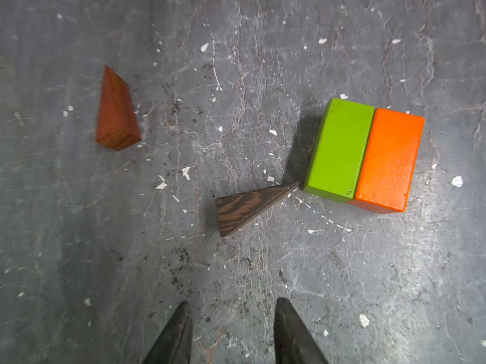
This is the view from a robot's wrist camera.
(1) How far forward is the dark brown wedge located at (252, 207), measured from the fingertips along where the gripper points (centimeters)? Just the number.
Solution: 7.4
(2) Left/right offset of the dark brown wedge located at (252, 207) with respect to the end effector (centimeters)? Just the number. Use signs: + is right.
Solution: 1.3
